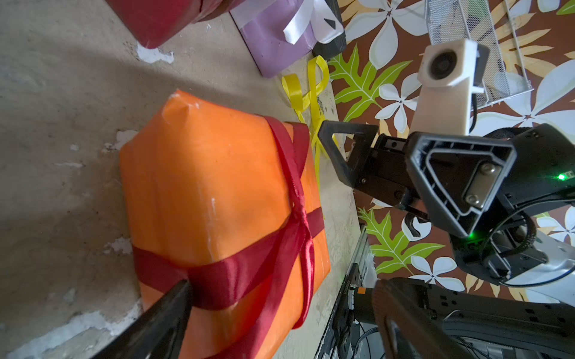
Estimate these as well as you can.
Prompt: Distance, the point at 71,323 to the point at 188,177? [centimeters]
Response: Approx. 9.6 centimeters

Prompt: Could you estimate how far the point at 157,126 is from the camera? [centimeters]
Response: Approx. 9.2 centimeters

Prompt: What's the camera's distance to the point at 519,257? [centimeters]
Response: Approx. 20.9 centimeters

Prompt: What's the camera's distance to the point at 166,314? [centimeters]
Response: Approx. 7.5 centimeters

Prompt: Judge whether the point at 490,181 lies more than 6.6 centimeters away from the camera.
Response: Yes

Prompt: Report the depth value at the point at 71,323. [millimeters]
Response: Approx. 102 millimeters

